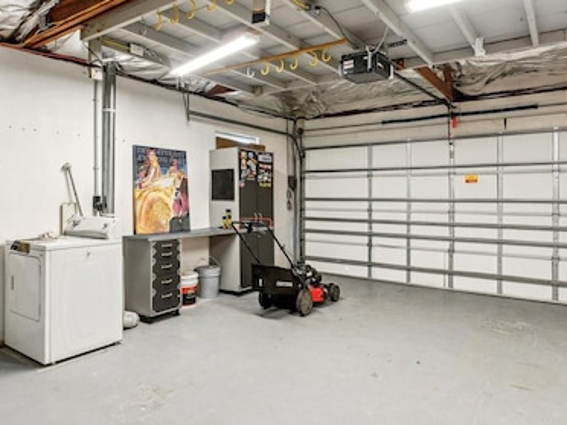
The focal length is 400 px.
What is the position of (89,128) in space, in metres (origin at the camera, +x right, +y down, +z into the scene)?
(-2.12, -0.92, 4.36)

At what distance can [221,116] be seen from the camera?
6.05m

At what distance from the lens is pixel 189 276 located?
5060mm

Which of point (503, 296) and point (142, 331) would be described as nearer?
point (142, 331)

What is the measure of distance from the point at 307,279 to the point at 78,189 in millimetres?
2725

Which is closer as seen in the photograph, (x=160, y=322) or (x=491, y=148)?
(x=160, y=322)

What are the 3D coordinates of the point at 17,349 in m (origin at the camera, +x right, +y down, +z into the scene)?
(-2.34, 1.20, 3.62)

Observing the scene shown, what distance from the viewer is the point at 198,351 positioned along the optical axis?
11.9 feet

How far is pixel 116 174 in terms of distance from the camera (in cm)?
471

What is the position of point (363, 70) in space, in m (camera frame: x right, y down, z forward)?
(0.74, -1.32, 3.67)

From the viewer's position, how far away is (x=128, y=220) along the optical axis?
16.0ft

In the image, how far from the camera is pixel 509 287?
5.62 metres

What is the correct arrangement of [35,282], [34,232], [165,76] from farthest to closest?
[165,76]
[34,232]
[35,282]

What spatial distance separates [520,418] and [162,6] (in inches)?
141

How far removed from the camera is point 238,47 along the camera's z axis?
11.2ft

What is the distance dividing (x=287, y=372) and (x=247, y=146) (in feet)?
13.6

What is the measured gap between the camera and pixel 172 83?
5.17 metres

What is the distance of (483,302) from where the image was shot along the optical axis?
5.34m

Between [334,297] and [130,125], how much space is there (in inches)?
130

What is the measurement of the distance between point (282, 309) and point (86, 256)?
7.61 feet

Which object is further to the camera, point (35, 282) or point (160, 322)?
point (160, 322)

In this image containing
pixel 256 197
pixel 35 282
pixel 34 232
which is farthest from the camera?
pixel 256 197

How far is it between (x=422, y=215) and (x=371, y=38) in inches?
126
